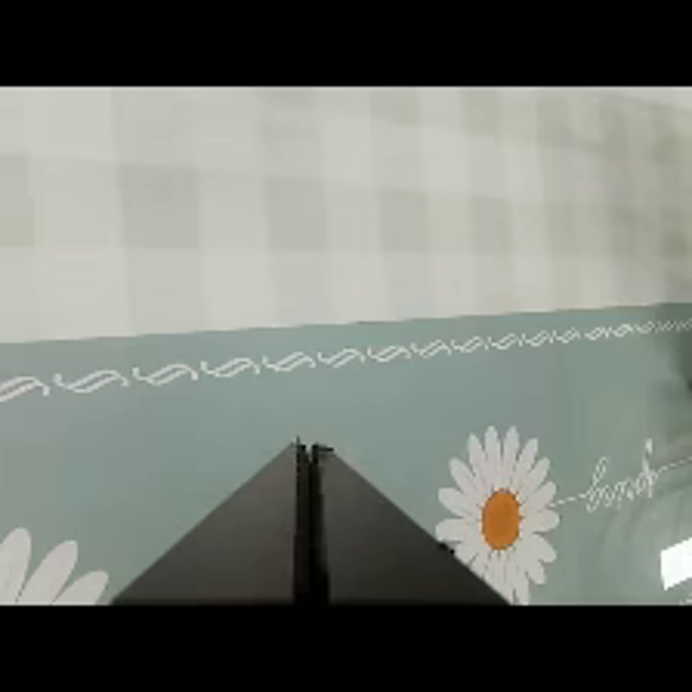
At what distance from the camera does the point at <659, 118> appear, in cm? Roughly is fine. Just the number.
64
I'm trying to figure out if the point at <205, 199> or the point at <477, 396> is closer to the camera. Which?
point at <205, 199>
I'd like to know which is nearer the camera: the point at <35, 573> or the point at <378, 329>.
point at <35, 573>
